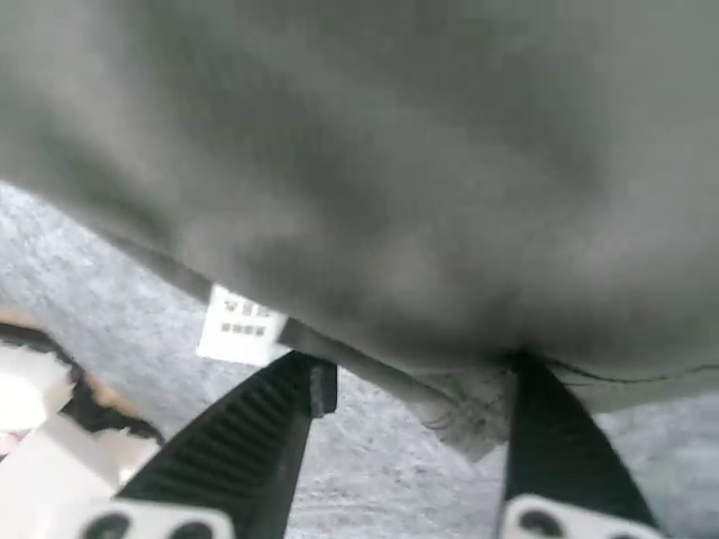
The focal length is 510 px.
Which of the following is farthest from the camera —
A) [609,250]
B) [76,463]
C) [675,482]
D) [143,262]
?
[76,463]

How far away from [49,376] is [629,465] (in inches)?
8.02

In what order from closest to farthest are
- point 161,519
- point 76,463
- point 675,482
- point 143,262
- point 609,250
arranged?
1. point 161,519
2. point 609,250
3. point 675,482
4. point 143,262
5. point 76,463

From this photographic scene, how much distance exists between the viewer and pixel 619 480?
8.0 centimetres

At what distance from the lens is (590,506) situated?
7.5cm

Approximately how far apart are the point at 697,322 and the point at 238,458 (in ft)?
0.291

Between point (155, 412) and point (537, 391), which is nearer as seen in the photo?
point (537, 391)

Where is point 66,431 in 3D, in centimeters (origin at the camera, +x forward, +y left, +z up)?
(19.8, 11.8, -6.3)

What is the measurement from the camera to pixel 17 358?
0.204 metres

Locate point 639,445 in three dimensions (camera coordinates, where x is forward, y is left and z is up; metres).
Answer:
(0.117, -0.062, -0.040)

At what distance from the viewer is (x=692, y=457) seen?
11.3 centimetres

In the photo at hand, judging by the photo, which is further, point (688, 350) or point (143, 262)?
point (143, 262)

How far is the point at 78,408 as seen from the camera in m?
0.222

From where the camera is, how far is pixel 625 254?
93mm

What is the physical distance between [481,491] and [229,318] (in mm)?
90

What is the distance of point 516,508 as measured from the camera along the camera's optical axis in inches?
2.94

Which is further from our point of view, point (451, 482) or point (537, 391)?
point (451, 482)

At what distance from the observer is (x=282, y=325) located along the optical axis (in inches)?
5.16

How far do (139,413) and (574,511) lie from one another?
18.2cm

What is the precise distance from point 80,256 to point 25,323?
6.6 centimetres

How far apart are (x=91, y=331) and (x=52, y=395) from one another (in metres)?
0.049

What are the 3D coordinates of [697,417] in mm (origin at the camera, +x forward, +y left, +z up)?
(106, -68, -31)

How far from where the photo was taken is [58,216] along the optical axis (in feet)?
0.465
